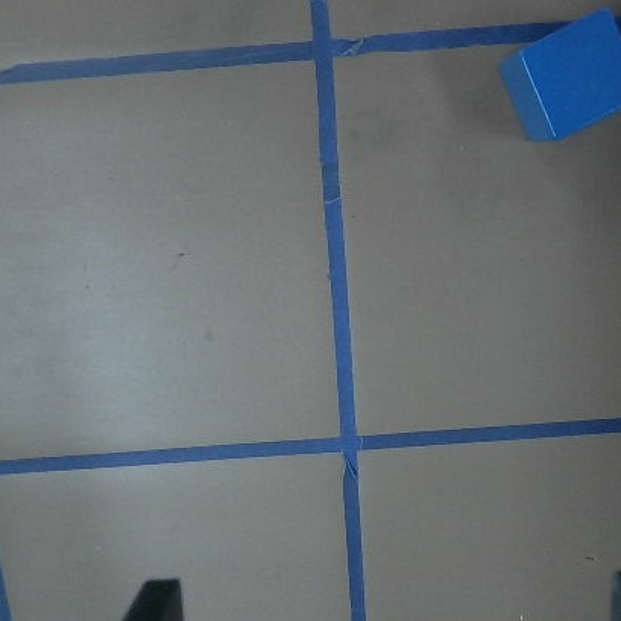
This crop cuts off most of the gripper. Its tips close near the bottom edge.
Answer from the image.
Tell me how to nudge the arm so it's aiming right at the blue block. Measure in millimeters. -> right 104; up 165
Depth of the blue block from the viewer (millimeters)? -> 352
